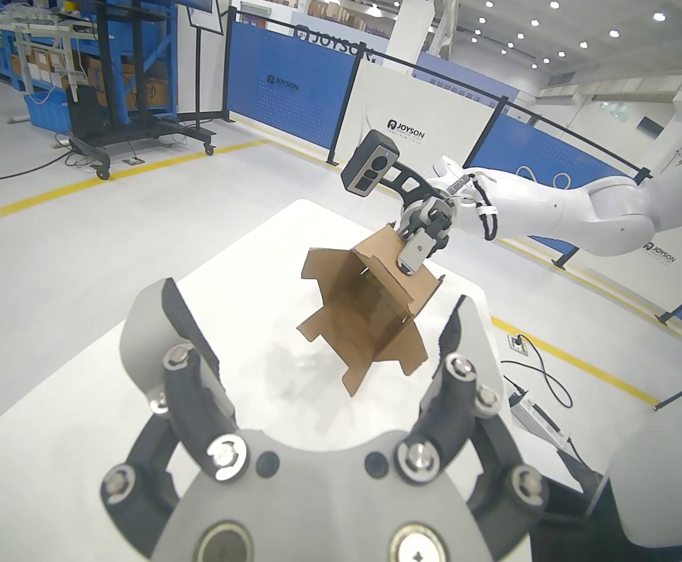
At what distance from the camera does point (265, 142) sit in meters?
3.053

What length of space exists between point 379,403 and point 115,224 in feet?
5.373

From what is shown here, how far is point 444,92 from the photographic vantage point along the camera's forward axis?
2308 mm

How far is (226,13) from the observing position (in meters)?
2.568

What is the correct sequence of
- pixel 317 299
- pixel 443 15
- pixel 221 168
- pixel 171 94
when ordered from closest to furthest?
pixel 317 299 → pixel 221 168 → pixel 171 94 → pixel 443 15

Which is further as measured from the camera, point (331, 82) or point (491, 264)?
point (331, 82)

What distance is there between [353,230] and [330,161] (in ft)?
8.990

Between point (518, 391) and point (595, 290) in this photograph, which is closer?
point (518, 391)

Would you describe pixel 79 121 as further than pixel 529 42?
No

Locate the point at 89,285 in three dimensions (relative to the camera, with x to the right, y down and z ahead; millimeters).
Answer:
(-1004, -1, 1031)

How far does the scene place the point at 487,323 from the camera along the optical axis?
1.970 feet

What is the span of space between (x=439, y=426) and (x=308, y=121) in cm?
351.9

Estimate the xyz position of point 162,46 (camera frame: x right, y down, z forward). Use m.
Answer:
(-1.454, -2.139, 2.080)

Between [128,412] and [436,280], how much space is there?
1.153 ft

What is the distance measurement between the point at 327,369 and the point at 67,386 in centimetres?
30.8

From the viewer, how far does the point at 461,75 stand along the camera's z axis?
3089 mm

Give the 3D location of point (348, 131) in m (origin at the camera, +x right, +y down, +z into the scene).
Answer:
(0.259, -1.754, 2.858)

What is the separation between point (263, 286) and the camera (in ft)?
1.497

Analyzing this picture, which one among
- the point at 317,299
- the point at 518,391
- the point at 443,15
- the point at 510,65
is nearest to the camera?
the point at 317,299

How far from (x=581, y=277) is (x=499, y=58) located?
4896 millimetres

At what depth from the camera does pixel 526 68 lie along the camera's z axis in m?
4.602

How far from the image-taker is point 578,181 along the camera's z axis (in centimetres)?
230.7

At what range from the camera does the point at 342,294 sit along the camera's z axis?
28.2 centimetres
